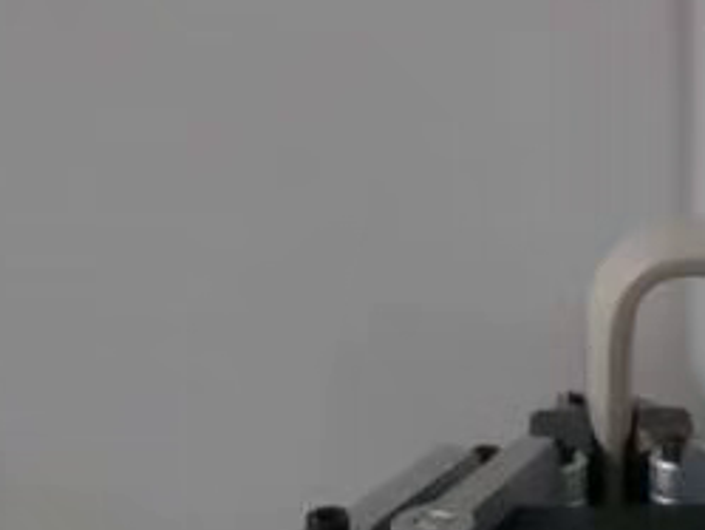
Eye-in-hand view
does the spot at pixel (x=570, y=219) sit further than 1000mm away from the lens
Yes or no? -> no
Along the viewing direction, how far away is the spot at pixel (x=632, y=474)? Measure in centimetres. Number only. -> 21.0
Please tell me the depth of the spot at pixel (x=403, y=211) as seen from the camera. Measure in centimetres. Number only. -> 63.4
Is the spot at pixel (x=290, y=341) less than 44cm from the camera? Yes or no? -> no
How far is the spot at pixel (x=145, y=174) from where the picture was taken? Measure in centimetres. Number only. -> 64.5
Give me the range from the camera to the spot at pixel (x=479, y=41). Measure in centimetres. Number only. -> 58.8
